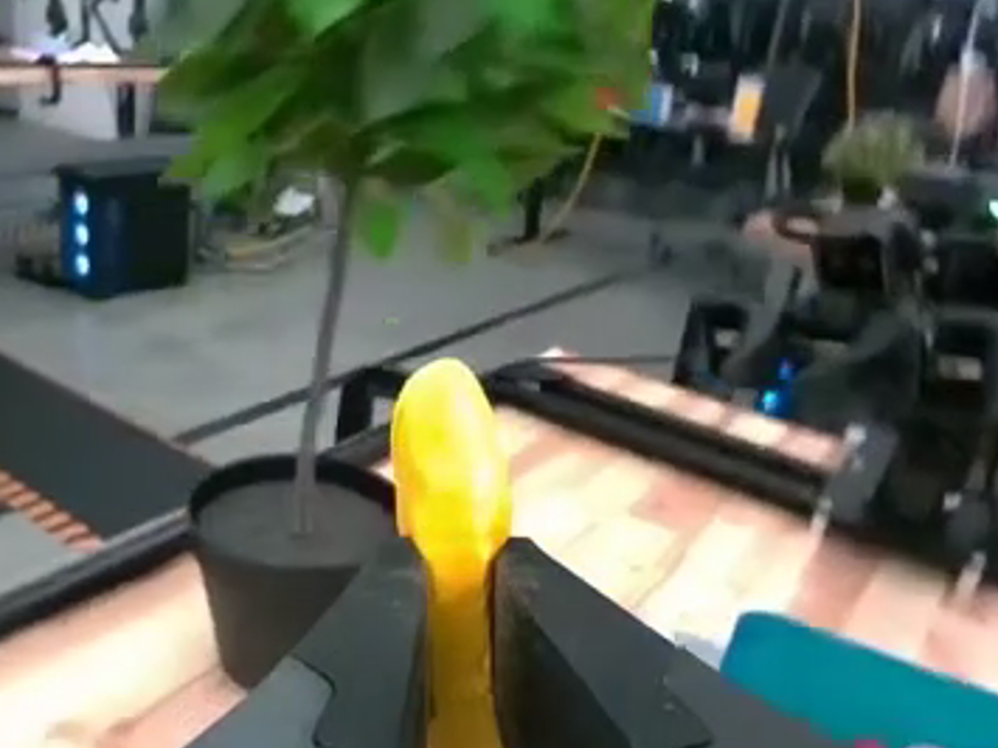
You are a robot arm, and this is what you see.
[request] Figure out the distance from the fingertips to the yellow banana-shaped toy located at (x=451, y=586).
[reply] 9 mm
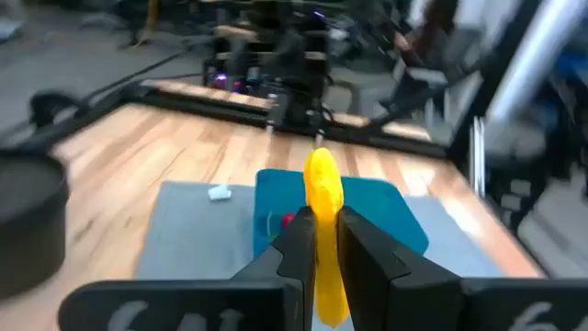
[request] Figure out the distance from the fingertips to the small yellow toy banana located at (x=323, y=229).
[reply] 9 mm
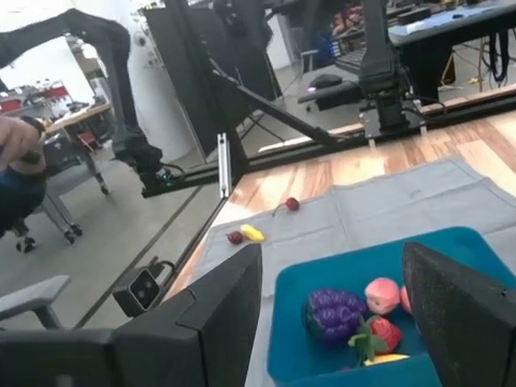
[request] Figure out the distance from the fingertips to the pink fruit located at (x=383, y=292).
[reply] 218 mm
